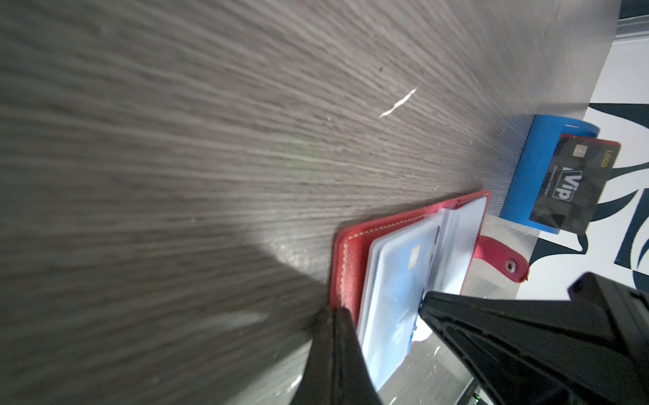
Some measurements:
Input: From the camera's viewpoint, is pixel (535, 324) closer in than the small blue stand @ (527, 182)? Answer yes or no.
Output: Yes.
Input: In this picture, how far from the camera is the black VIP card @ (569, 185)? No need to be exact.
Output: Around 22 centimeters.
Input: the camera and pixel (555, 347) more than 7.2 centimeters apart? Answer yes or no.
Output: Yes.
Input: From where this photo was taken, how far away is pixel (466, 345)? No need to be exact.
Output: Around 12 centimeters.
Input: Report the depth value at pixel (513, 142). No need to be exact.
Output: Around 20 centimeters.
